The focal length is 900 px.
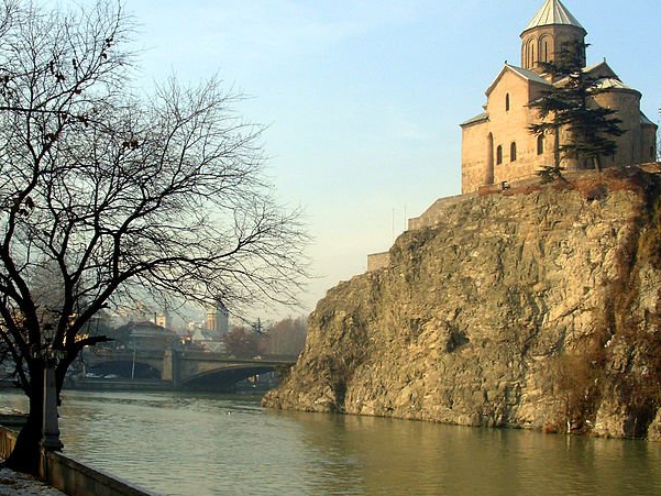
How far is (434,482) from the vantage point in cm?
2823

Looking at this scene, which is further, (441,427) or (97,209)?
(441,427)

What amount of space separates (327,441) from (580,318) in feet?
57.5

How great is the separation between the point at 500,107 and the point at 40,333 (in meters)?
49.7

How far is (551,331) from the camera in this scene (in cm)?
5161

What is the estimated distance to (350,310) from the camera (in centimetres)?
6680

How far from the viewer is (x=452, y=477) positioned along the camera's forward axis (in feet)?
96.6

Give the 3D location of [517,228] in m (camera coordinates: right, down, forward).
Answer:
(11.59, -1.23, 55.95)

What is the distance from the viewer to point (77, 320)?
18798 millimetres

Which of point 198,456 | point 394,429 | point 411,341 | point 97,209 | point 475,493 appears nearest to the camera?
point 97,209

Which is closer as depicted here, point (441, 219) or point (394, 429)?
point (394, 429)

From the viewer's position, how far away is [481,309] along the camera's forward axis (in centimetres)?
5538

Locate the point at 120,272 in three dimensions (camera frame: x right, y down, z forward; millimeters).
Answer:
(-4582, 528, 19528)

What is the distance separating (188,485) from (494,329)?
31725 mm

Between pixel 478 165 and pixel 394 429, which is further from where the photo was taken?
pixel 478 165

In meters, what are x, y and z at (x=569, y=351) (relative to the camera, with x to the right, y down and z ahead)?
(13.20, 5.72, 50.00)

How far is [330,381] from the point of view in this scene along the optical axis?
212 ft

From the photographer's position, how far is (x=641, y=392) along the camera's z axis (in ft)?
149

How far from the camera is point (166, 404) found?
2724 inches

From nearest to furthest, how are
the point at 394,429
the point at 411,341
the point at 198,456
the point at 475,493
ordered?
the point at 475,493 < the point at 198,456 < the point at 394,429 < the point at 411,341

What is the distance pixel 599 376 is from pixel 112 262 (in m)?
34.9

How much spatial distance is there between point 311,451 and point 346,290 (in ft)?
108

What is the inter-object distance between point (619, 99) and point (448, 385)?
22124mm
